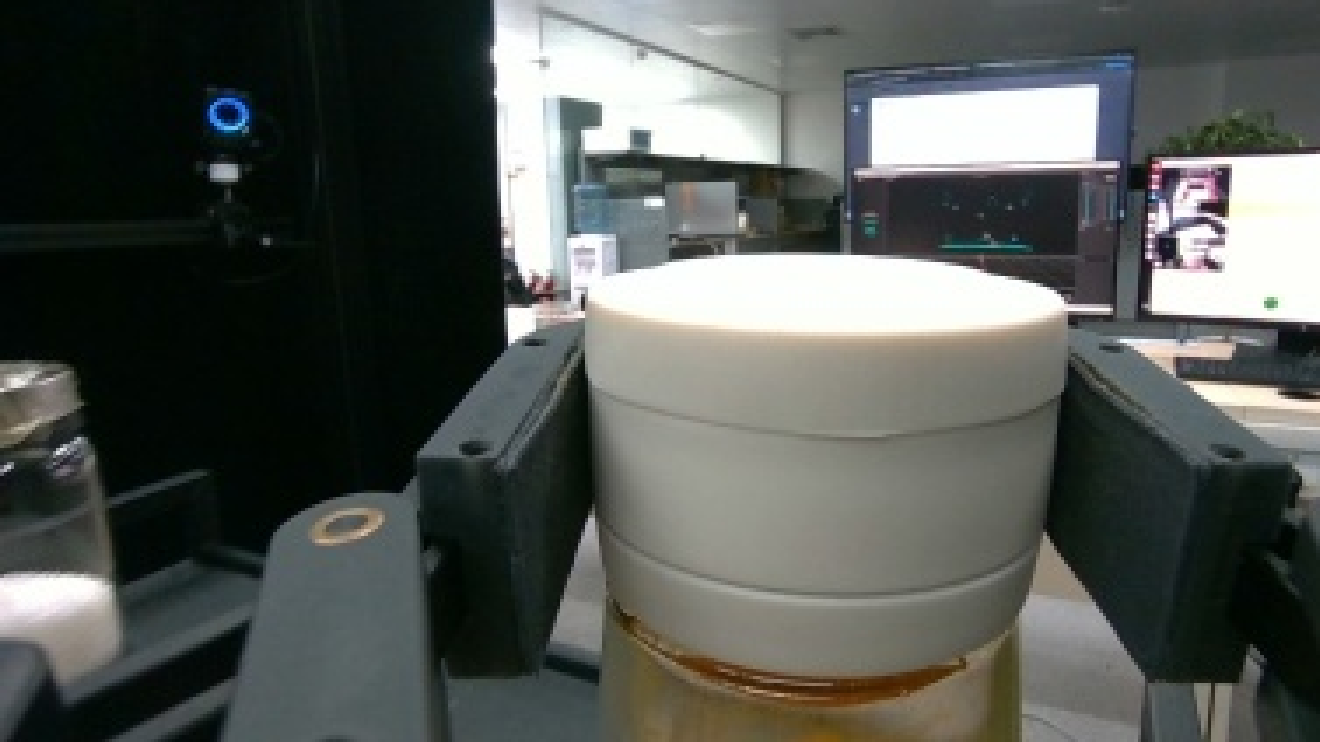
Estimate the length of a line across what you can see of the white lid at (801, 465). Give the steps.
Actual size ~ 4.8 cm
Edge pixels: (596, 465), (1052, 465)
Size in the image = 1052 - 596 = 456 px
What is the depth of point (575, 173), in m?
4.842
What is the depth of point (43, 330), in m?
1.008
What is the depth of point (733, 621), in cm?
7.2
